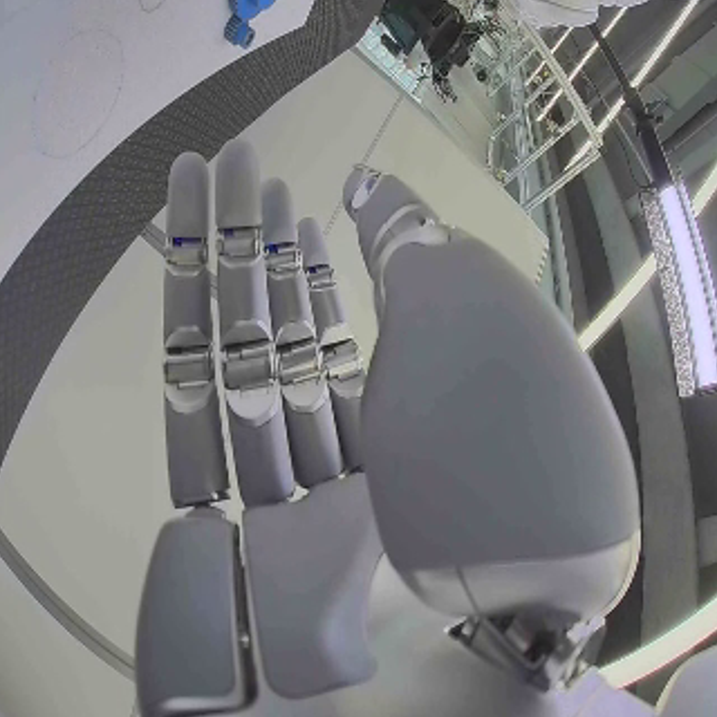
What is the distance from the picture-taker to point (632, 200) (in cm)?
196.4

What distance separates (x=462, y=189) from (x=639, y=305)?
1969 mm

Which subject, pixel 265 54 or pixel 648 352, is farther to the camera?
pixel 648 352

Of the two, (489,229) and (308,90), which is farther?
(489,229)

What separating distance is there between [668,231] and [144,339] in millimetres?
1412

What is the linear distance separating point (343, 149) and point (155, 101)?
1.16 meters

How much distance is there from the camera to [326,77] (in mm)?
1046

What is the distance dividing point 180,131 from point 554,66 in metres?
1.59

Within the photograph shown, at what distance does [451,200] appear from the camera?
1.27 m

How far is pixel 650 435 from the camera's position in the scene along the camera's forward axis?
1.55 metres

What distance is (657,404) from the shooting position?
5.096 ft

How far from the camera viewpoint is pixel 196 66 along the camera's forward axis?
0.18 meters

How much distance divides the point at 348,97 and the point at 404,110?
255mm

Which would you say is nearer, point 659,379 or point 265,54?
point 265,54

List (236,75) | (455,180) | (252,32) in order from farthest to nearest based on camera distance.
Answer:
(455,180) → (236,75) → (252,32)

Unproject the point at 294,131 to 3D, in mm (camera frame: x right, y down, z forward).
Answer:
(-289, -747, 1106)

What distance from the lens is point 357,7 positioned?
41.0cm

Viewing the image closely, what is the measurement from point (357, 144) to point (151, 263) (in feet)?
2.98

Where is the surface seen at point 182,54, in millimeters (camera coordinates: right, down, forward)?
(-140, -171, 158)

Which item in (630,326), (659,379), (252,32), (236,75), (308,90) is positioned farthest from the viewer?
(630,326)

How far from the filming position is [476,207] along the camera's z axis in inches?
50.69

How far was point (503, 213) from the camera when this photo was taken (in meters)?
1.30

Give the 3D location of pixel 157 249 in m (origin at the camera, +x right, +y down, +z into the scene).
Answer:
(-0.647, -0.247, 0.831)
